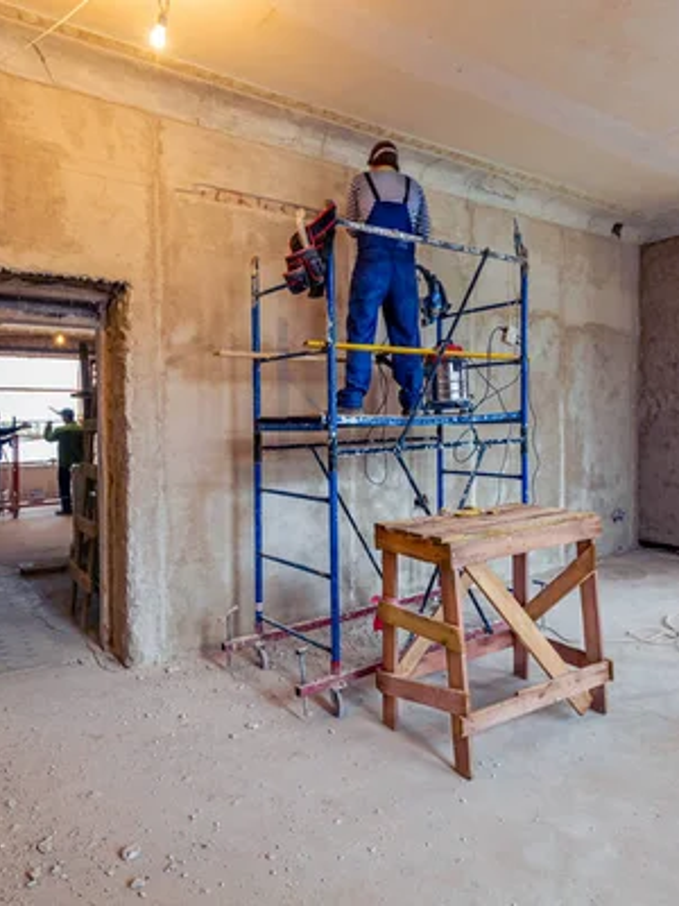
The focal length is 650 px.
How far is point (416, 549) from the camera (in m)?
2.496
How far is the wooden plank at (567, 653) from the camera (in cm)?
284.0
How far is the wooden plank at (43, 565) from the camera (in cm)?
539.8
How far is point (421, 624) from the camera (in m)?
2.439
